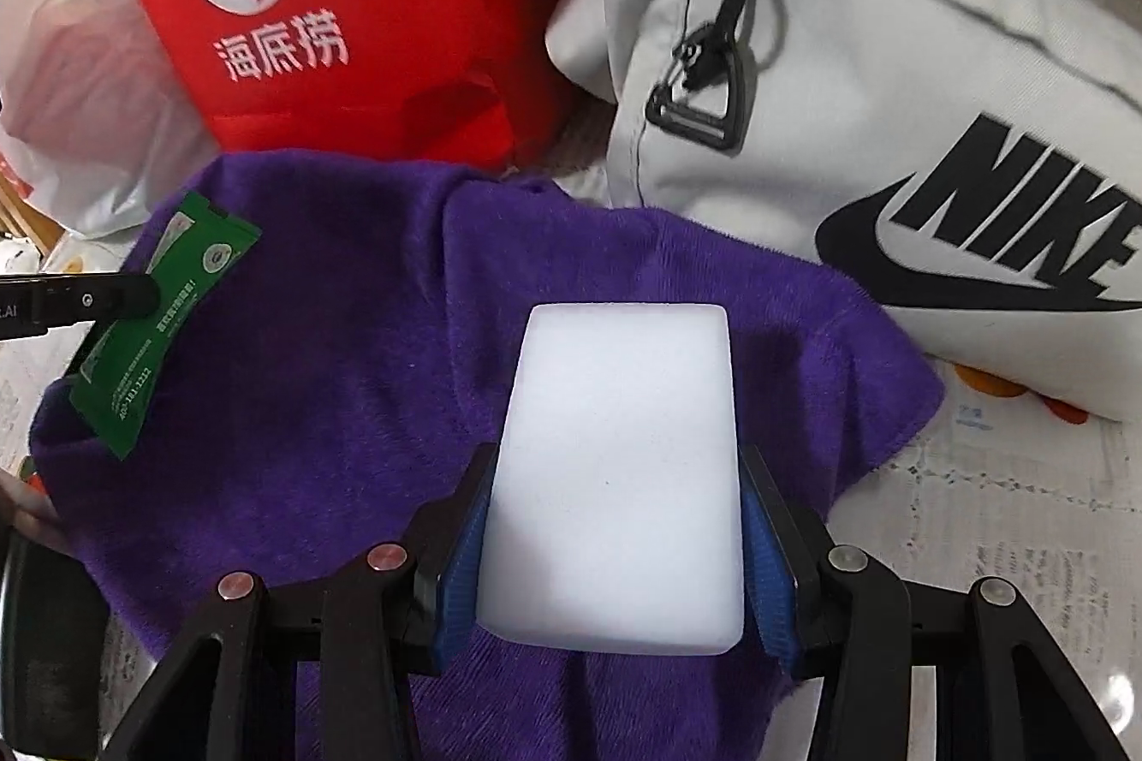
**Question:** Can you estimate how wide the white sponge block actually is (centimeters)?
**Answer:** 4.8

**Question:** Estimate how far from the lens the purple towel at pixel 329,390 is. [centimeters]
**Answer:** 18.0

**Question:** Compute the depth of the white sponge block in camera coordinates. [centimeters]
**Answer:** 9.2

